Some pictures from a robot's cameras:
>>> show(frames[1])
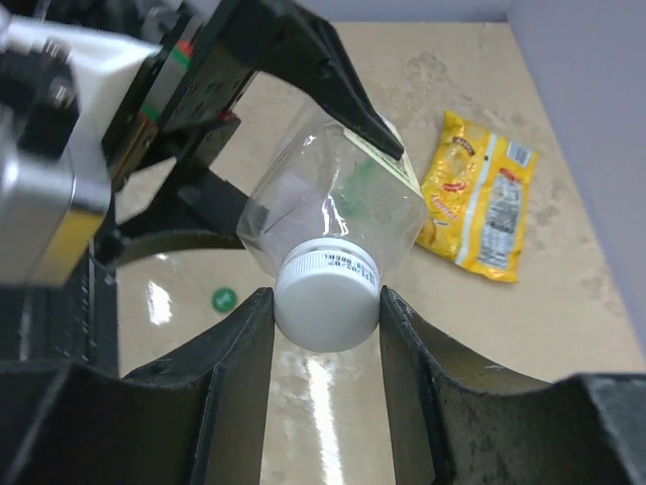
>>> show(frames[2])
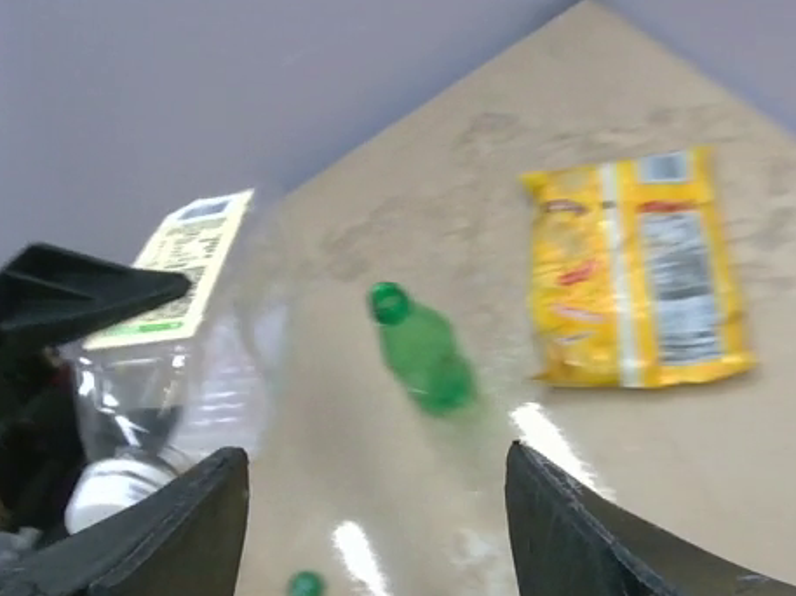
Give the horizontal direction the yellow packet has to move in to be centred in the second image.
Left.
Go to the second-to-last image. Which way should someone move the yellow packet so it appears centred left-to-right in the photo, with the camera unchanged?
Left.
